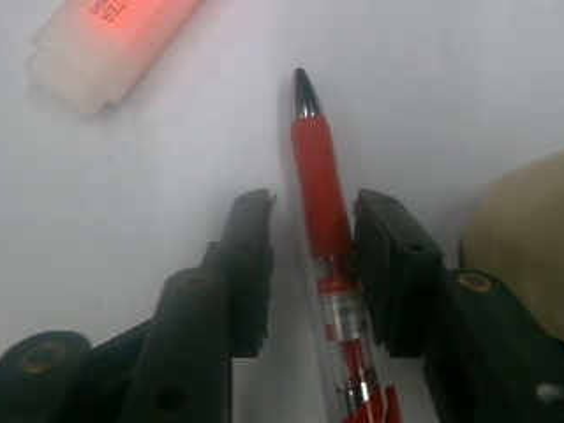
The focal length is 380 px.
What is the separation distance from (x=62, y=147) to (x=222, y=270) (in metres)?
0.069

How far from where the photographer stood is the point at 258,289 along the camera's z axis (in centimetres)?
7.2

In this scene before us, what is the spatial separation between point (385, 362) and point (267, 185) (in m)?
0.061

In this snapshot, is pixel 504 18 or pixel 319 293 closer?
pixel 319 293

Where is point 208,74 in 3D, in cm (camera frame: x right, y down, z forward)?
(-2.2, -4.1, 11.5)

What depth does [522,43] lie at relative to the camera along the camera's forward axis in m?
0.126

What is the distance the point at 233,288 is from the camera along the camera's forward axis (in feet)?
0.236

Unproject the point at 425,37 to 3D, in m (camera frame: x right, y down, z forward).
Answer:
(0.047, -0.056, 0.123)

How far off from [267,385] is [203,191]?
0.057 meters

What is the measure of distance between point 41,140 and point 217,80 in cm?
5.3

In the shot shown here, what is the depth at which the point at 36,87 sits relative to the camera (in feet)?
0.360

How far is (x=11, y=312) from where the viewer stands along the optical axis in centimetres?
10.2

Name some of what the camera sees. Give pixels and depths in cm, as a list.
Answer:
- red pen [321,219]: 10.5 cm

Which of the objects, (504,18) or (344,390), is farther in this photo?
(504,18)

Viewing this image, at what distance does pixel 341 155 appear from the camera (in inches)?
4.56

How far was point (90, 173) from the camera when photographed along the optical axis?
0.355ft

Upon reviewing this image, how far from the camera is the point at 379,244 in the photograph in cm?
7.9
